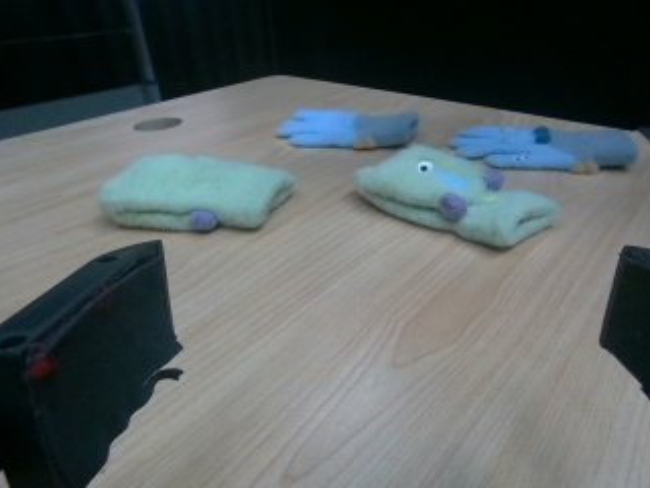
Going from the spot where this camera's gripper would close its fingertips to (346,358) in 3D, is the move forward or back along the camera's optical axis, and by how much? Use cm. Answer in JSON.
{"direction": "forward", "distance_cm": 6.6}

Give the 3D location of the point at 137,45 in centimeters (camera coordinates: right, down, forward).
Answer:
(-68.1, -72.0, 162.7)

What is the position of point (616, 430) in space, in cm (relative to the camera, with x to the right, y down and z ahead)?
(9.9, 6.3, 14.4)

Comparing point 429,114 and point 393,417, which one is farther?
point 429,114

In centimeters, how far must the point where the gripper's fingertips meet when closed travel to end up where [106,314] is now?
6.5

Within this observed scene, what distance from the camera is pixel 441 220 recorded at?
25.8 centimetres

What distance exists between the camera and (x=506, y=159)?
0.333 m

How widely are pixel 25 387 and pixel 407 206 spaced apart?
238mm

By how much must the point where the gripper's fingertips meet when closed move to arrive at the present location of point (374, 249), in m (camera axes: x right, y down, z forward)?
(0.013, -0.005, 0.135)

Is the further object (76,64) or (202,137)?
(76,64)

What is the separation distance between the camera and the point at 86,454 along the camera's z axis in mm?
65

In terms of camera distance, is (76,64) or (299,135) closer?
(299,135)

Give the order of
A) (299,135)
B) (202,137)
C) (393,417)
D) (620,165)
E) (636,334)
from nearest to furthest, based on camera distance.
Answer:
(636,334)
(393,417)
(620,165)
(299,135)
(202,137)

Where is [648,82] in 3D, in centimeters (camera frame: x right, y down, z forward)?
(35.2, -17.6, 46.0)

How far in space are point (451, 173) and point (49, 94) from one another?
5.706 feet

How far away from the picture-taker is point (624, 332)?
0.083 m

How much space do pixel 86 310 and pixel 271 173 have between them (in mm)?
233

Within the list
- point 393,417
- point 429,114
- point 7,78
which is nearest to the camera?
point 393,417

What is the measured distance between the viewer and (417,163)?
285 millimetres

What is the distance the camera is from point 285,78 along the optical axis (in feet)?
2.134

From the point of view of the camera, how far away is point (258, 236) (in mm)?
264

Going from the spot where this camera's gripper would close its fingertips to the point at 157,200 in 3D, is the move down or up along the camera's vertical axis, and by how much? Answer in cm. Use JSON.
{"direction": "up", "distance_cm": 3.4}

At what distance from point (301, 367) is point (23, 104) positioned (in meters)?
1.791

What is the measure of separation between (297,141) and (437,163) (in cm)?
15.0

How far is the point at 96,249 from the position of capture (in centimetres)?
26.2

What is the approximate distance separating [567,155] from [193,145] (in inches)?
12.59

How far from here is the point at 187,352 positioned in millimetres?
186
